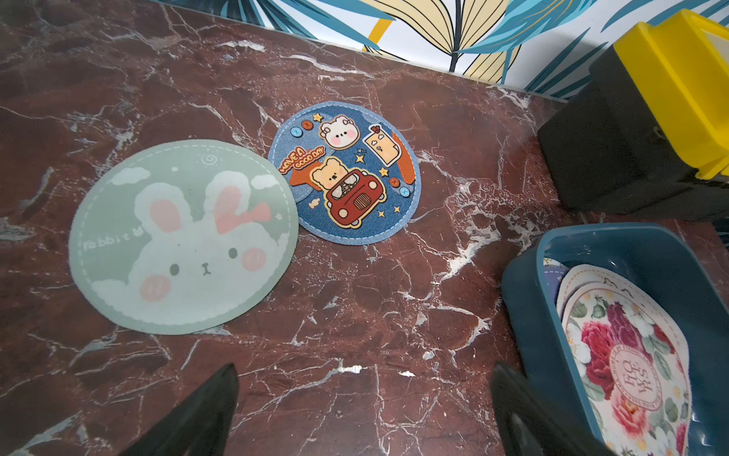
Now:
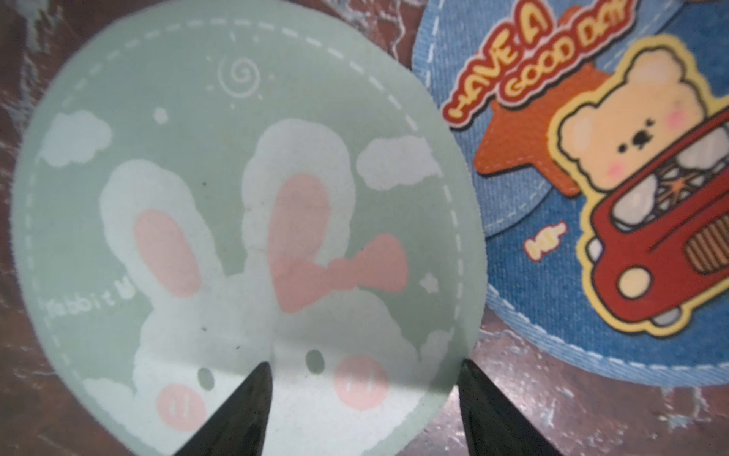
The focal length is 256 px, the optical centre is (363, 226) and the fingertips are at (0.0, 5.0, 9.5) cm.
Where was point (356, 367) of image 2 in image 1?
[251, 252]
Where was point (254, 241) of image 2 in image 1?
[208, 208]
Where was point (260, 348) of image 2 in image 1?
[206, 250]
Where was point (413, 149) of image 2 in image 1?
[269, 178]
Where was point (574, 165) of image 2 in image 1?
[318, 183]
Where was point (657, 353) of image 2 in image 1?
[356, 234]
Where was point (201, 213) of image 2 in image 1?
[185, 199]
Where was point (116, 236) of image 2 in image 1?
[139, 210]
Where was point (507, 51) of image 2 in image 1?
[295, 157]
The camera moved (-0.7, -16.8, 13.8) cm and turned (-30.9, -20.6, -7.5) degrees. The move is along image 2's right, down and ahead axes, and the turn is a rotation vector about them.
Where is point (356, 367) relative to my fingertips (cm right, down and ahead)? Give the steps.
Same point in image 1: (251, 252)
Lens distortion: small
Corrected for the turn = (251, 252) rotated by (30.9, 20.6, 7.5) degrees = (352, 99)
Parallax in y = 99 − 367 = -268 px
Pixels from centre = 99 − 226 = -127 px
Depth = (focal length × move down − pixels from centre × move ahead) ÷ parallax = (256 × (-16.8) − (-127) × 13.8) ÷ (-268) = (-4300.8 − (-1752.6)) ÷ (-268) = -2548.2 ÷ (-268) = 9.5 cm
Right of the camera ≈ -0.3 cm
Down from the camera ≈ 4.9 cm
From the fingertips = (right, down, depth) − fingertips = (-0.3, 4.9, 9.5) − (0.0, 5.0, 9.5) = (-0.3, -0.1, 0.0) cm
Between the fingers? yes
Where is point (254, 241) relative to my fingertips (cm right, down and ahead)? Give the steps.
Same point in image 1: (208, 208)
Lens distortion: small
Corrected for the turn = (208, 208) rotated by (30.9, 20.6, 7.5) degrees = (311, 44)
Parallax in y = 44 − 241 = -197 px
Pixels from centre = 44 − 226 = -182 px
Depth = (focal length × move down − pixels from centre × move ahead) ÷ parallax = (256 × (-16.8) − (-182) × 13.8) ÷ (-197) = (-4300.8 − (-2511.6)) ÷ (-197) = -1789.2 ÷ (-197) = 9.1 cm
Right of the camera = (x − centre x) × depth ÷ focal length = (254 − 363) × 9.1 ÷ 256 = -3.9 cm
Down from the camera = (y − centre y) × depth ÷ focal length = (241 − 226) × 9.1 ÷ 256 = 0.5 cm
From the fingertips = (right, down, depth) − fingertips = (-3.9, 0.5, 9.1) − (0.0, 5.0, 9.5) = (-3.9, -4.5, -0.4) cm
Between the fingers? no
